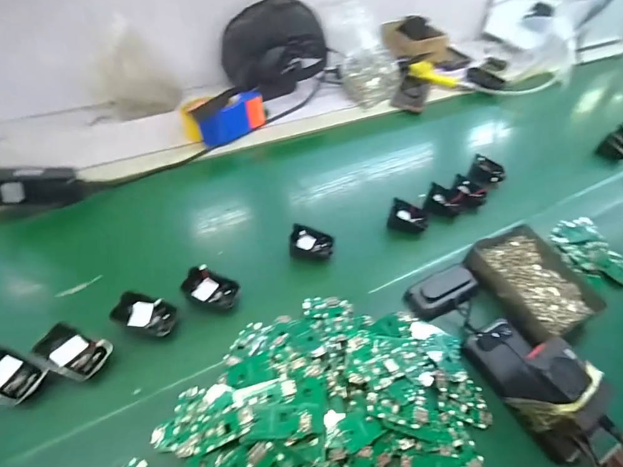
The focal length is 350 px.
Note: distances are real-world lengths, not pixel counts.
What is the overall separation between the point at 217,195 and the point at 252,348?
671 mm

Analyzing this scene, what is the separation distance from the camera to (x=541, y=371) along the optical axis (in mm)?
338

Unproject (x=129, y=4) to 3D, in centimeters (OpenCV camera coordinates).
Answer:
(-42.7, -54.0, 87.9)

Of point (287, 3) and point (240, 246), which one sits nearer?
point (287, 3)

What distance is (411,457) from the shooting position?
1.142ft

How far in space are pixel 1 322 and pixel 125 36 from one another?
22.47 inches

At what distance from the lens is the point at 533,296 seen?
462 millimetres

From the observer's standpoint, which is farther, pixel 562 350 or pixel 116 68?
pixel 116 68

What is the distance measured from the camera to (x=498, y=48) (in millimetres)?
1147

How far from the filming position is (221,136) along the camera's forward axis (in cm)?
71.4

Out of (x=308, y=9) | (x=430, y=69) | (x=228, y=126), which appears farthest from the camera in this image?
(x=430, y=69)

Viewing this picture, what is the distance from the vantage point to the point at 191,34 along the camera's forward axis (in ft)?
3.274

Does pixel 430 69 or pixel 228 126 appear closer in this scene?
pixel 228 126

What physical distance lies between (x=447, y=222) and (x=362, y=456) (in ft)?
1.283

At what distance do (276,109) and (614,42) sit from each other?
132.3cm

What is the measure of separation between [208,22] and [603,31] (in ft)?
4.400

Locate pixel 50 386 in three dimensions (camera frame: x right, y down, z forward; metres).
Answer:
(-0.287, 0.170, 0.390)

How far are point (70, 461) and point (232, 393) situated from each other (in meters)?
0.201

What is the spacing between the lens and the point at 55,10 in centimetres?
76.3

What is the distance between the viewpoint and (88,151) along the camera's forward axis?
0.751 m

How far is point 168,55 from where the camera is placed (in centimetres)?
97.2

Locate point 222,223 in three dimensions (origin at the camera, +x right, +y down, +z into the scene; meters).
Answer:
(-0.259, -0.027, 1.038)

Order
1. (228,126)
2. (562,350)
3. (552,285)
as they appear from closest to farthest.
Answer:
(562,350), (552,285), (228,126)
